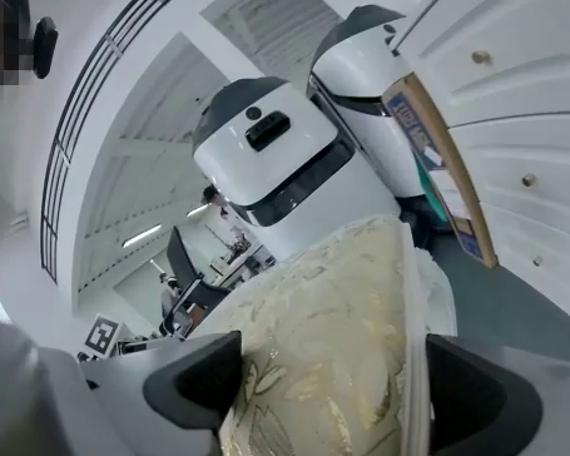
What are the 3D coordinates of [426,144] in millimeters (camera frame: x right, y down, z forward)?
(376, -244, 409)

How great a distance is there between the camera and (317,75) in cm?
78.7

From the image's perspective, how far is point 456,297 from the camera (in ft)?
1.561

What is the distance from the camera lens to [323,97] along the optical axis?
874mm

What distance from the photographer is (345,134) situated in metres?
0.933

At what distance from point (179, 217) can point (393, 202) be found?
6521 millimetres

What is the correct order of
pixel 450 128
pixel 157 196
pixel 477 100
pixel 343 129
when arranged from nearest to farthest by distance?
1. pixel 477 100
2. pixel 450 128
3. pixel 343 129
4. pixel 157 196

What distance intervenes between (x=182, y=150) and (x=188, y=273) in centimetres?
324.9

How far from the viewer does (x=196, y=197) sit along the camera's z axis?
608.5cm

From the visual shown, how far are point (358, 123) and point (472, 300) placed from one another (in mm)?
869

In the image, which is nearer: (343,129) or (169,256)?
(343,129)

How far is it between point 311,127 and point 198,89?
281.5 cm

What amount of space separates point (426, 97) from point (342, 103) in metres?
0.533

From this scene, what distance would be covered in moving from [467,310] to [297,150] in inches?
32.83

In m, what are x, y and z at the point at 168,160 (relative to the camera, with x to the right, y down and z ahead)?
(-2.277, -1.291, 3.474)

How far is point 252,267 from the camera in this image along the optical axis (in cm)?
186.2

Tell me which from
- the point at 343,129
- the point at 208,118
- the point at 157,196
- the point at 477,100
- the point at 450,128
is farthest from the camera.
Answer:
the point at 157,196

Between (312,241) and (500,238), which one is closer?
(500,238)

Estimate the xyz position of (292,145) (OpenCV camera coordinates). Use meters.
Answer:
(0.019, -0.295, 0.663)

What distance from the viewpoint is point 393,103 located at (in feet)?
1.371

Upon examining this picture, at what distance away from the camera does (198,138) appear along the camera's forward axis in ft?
2.227

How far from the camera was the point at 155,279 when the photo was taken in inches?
205.66

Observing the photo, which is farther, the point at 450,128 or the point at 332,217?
the point at 332,217
